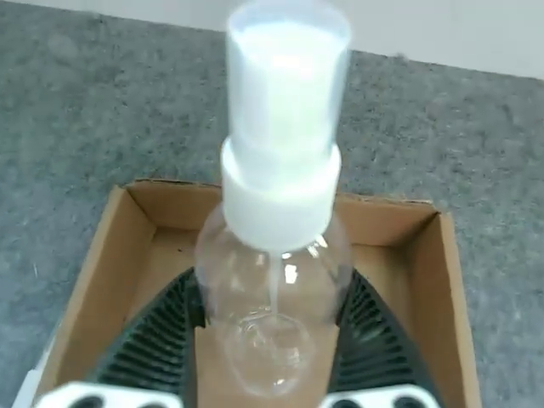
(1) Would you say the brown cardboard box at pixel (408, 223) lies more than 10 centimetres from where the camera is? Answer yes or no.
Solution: Yes
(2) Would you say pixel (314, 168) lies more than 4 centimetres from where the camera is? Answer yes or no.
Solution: Yes
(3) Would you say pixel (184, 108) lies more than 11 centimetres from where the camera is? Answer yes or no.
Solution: Yes
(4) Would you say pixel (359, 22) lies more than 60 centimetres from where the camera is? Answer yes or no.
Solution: No
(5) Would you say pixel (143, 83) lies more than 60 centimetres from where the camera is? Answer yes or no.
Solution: No
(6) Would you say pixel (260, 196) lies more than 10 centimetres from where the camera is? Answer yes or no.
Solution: No
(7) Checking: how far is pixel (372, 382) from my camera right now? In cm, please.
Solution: Depth: 8.1 centimetres.
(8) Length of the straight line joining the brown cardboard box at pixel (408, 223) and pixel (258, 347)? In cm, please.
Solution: Best guess: 10.2 centimetres.
